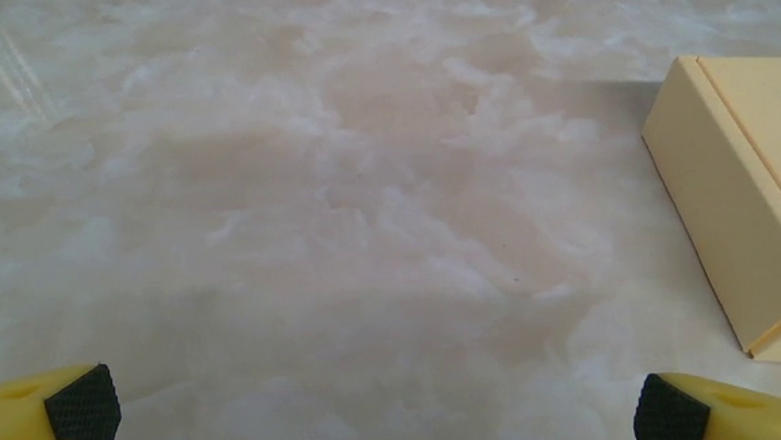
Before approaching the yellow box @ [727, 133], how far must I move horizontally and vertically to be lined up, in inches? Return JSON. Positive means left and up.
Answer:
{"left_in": -4.5, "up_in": 0.7}
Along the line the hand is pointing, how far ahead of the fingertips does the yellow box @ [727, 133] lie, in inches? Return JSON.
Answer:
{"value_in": 3.8}
